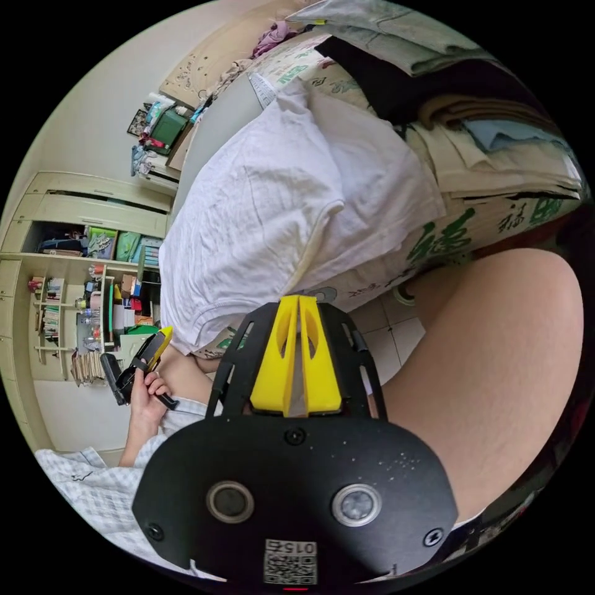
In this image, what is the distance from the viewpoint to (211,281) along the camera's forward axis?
0.25m

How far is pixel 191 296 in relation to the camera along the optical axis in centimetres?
28.8

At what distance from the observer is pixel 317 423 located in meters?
0.05

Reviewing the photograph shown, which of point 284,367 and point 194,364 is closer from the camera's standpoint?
point 284,367

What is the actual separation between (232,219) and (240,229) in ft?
0.09

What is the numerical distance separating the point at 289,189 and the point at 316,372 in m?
0.18

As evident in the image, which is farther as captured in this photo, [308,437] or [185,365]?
[185,365]

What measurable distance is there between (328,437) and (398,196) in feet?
0.57

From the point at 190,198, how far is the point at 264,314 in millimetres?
392

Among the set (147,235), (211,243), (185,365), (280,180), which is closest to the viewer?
(280,180)

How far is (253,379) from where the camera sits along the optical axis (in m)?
0.07

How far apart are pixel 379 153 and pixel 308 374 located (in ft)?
0.61

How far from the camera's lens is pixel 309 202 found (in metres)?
0.15

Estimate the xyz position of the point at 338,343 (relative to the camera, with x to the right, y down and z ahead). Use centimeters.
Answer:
(2.0, 2.1, 8.1)

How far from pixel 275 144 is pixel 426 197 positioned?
0.20 metres

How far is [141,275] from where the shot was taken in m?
1.24

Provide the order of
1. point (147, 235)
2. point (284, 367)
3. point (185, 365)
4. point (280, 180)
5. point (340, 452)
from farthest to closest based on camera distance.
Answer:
1. point (147, 235)
2. point (185, 365)
3. point (280, 180)
4. point (284, 367)
5. point (340, 452)

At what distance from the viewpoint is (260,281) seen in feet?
0.68

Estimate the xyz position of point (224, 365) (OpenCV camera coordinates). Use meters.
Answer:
(-0.032, 0.029, 0.071)

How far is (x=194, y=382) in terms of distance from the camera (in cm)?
35.0

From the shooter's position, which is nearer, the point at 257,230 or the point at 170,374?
the point at 257,230

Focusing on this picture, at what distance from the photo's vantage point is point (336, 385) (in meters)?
0.06

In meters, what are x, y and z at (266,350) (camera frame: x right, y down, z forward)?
(-0.014, 0.024, 0.079)
